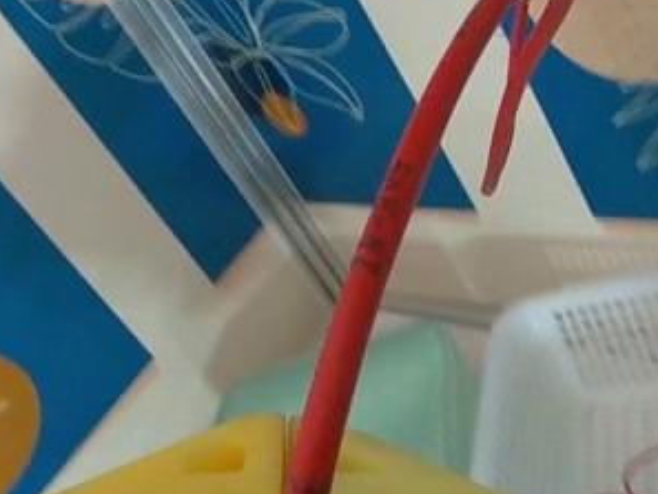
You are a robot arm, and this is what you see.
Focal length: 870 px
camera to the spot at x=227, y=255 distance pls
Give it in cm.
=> about 101.8 centimetres
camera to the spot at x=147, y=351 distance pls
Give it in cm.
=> about 95.4 centimetres
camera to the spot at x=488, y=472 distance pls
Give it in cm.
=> about 67.5 centimetres
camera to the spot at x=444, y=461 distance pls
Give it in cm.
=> about 71.9 centimetres
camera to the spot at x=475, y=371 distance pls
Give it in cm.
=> about 91.0 centimetres
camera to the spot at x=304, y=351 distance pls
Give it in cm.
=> about 111.4 centimetres
